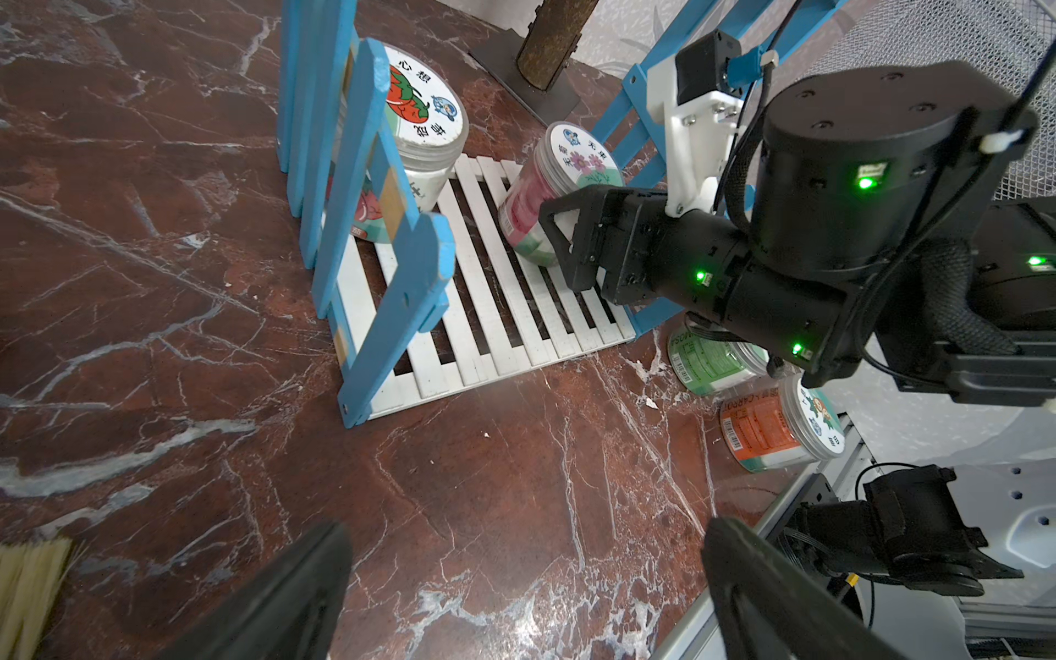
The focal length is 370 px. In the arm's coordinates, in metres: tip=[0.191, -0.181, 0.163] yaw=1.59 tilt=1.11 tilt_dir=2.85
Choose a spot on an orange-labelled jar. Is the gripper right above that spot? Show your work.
Orange-labelled jar: pixel (765, 429)
Going straight down, the gripper lands at: (382, 558)
Offset right in the picture ≈ 0.359 m
Offset up in the picture ≈ 0.112 m
Picture right, in the arm's axes = (cos(yaw), sin(yaw)) = (cos(1.59), sin(1.59)) = (-0.019, 1.000)
Picture up, in the arm's axes = (-sin(yaw), cos(yaw)) = (-1.000, -0.019)
Move = offset right · picture right + offset up · picture up = 0.359 · (-0.019, 1.000) + 0.112 · (-1.000, -0.019) = (-0.119, 0.357) m
Goal = tip + move = (0.191, -0.181) + (-0.119, 0.357) = (0.072, 0.176) m
Length of the move = √((-0.119)² + 0.357²) = 0.376 m
Lined up (within 0.02 m)? 0.376 ≥ 0.02, so no
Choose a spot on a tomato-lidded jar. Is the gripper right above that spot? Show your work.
Tomato-lidded jar: pixel (424, 103)
Going straight down, the gripper lands at: (382, 558)
Offset right in the picture ≈ -0.044 m, after correcting for the viewing angle (in raw pixels, the point is right of the landing spot)
Offset up in the picture ≈ 0.224 m
Picture right, in the arm's axes = (cos(yaw), sin(yaw)) = (cos(1.59), sin(1.59)) = (-0.019, 1.000)
Picture up, in the arm's axes = (-sin(yaw), cos(yaw)) = (-1.000, -0.019)
Move = offset right · picture right + offset up · picture up = -0.044 · (-0.019, 1.000) + 0.224 · (-1.000, -0.019) = (-0.223, -0.048) m
Goal = tip + move = (0.191, -0.181) + (-0.223, -0.048) = (-0.032, -0.229) m
Length of the move = √((-0.223)² + (-0.048)²) = 0.228 m
Lined up (within 0.02 m)? 0.228 ≥ 0.02, so no
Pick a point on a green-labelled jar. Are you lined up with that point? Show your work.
Green-labelled jar: pixel (709, 367)
Going straight down, the gripper lands at: (382, 558)
Offset right in the picture ≈ 0.300 m
Offset up in the picture ≈ 0.168 m
Picture right, in the arm's axes = (cos(yaw), sin(yaw)) = (cos(1.59), sin(1.59)) = (-0.019, 1.000)
Picture up, in the arm's axes = (-sin(yaw), cos(yaw)) = (-1.000, -0.019)
Move = offset right · picture right + offset up · picture up = 0.300 · (-0.019, 1.000) + 0.168 · (-1.000, -0.019) = (-0.174, 0.297) m
Goal = tip + move = (0.191, -0.181) + (-0.174, 0.297) = (0.017, 0.116) m
Length of the move = √((-0.174)² + 0.297²) = 0.344 m
Lined up (within 0.02 m)? 0.344 ≥ 0.02, so no
